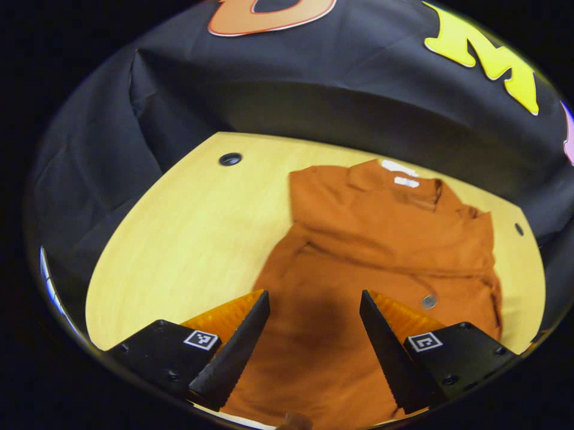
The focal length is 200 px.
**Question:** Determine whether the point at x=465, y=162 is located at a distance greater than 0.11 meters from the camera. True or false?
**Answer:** true

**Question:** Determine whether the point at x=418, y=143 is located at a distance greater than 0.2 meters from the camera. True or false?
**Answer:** true

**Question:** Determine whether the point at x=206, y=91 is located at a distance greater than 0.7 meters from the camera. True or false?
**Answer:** false

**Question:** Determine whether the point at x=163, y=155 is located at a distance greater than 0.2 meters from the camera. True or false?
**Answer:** true

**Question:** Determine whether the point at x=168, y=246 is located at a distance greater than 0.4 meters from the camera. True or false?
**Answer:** false

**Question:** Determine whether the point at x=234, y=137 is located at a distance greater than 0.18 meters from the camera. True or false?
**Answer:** true

